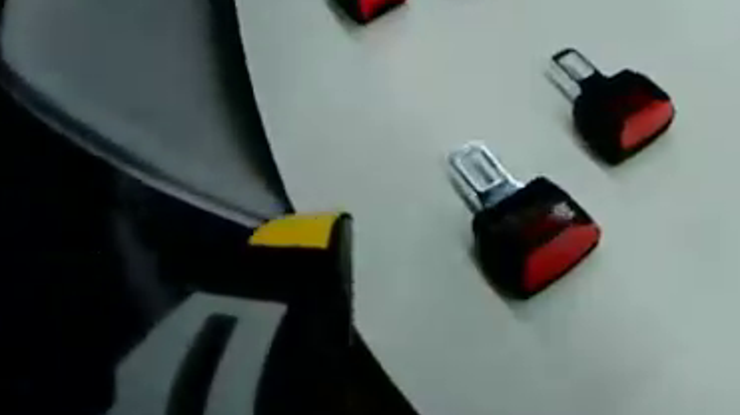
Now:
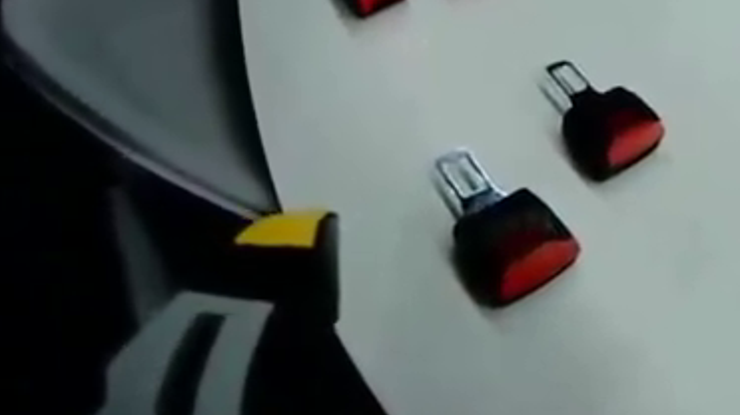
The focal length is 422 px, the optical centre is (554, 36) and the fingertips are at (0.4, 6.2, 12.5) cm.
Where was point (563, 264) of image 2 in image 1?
[584, 251]
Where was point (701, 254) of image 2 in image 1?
[717, 230]
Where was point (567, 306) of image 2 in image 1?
[590, 293]
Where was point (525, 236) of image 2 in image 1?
[545, 225]
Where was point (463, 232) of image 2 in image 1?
[482, 225]
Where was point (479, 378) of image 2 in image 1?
[509, 367]
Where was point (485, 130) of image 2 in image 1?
[496, 123]
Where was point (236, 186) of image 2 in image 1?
[244, 196]
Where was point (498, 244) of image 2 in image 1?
[518, 235]
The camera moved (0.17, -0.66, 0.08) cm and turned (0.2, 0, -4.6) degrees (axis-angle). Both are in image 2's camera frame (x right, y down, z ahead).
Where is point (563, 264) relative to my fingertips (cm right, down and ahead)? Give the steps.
Match in image 1: (584, 251)
Lens distortion: too large to triangulate
Estimated depth ≈ 18.5 cm
Right of the camera ≈ 0.4 cm
Down from the camera ≈ 11.2 cm
Offset = (right, down, depth) - fingertips = (0.4, 11.2, 18.5) - (0.4, 6.2, 12.5) = (0.0, 5.0, 6.0) cm
Between the fingers? no
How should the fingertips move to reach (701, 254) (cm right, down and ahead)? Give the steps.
Match in image 1: (717, 230)
Lens distortion: too large to triangulate
Estimated depth ≈ 20.8 cm
Right of the camera ≈ 8.4 cm
Down from the camera ≈ 12.5 cm
Offset = (right, down, depth) - fingertips = (8.4, 12.5, 20.8) - (0.4, 6.2, 12.5) = (8.0, 6.3, 8.3) cm
Between the fingers? no
